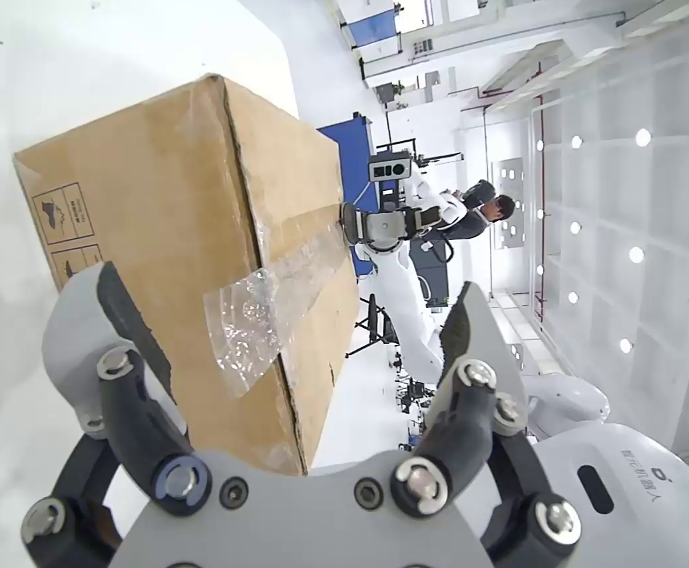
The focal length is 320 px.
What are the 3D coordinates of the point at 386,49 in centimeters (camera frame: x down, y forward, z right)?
(-520.4, 692.4, 95.2)

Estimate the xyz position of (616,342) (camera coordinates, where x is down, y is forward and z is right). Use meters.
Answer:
(1.113, 6.471, 5.149)

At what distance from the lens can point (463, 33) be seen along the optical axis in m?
6.528

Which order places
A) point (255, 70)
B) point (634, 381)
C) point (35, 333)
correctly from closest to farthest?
point (35, 333) → point (255, 70) → point (634, 381)

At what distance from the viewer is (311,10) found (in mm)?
3870

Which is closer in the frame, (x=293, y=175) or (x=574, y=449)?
(x=293, y=175)

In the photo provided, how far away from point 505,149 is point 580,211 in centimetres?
219.4

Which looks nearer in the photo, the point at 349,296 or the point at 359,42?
the point at 349,296

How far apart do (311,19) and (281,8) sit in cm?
126.1

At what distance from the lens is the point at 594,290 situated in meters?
6.798

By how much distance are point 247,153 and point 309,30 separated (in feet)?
15.430

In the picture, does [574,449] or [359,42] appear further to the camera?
[359,42]

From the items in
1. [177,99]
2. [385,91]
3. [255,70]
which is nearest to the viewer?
[177,99]

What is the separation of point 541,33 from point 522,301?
566.2cm

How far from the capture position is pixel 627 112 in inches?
220.67

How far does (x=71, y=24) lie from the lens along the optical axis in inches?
8.63

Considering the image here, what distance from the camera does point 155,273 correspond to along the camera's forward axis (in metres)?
0.176

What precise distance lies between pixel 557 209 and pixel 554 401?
8.366m

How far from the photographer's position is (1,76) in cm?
16.8

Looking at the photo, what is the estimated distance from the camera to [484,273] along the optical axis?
27.289ft

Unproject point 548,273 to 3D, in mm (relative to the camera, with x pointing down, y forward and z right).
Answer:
(-267, 8029, 4801)

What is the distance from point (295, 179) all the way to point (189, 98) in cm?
10.6

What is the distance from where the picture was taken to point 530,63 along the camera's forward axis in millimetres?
7808
